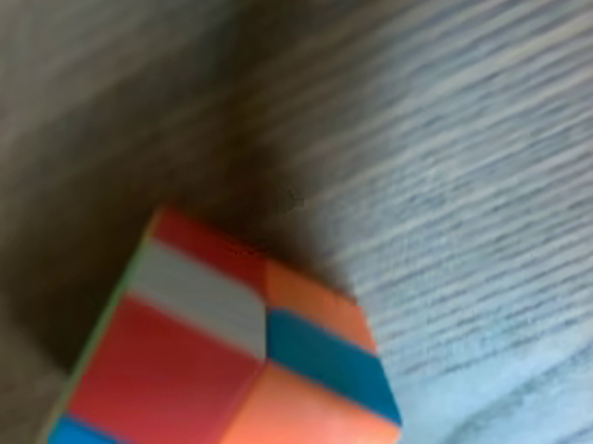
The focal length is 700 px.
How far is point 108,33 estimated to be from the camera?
0.458 ft

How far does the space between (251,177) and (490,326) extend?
62 mm

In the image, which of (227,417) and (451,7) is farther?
(451,7)

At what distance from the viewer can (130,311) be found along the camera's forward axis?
103 mm

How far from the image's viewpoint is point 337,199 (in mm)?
151

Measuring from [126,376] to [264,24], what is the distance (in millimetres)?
74

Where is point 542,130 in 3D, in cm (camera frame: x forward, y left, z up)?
(14.9, -4.8, 1.8)

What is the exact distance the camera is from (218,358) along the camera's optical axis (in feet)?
0.34

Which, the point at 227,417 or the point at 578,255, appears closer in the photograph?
the point at 227,417

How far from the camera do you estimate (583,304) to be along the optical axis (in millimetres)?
160

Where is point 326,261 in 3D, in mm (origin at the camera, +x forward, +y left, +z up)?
(154, -6, -9)

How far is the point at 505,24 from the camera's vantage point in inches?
5.67

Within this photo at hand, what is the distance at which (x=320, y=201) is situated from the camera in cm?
15.1

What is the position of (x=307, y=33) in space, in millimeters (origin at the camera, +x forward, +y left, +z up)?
(142, -1, 36)

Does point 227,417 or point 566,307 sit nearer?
point 227,417

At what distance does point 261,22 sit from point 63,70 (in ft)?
0.14

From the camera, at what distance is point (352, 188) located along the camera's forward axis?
150 mm

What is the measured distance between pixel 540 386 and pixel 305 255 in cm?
6.2

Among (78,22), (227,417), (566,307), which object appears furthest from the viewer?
(566,307)

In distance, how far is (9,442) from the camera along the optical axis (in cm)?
16.3

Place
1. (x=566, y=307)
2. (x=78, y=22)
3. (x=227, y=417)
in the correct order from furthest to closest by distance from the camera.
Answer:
1. (x=566, y=307)
2. (x=78, y=22)
3. (x=227, y=417)

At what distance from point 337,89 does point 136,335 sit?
0.07 metres
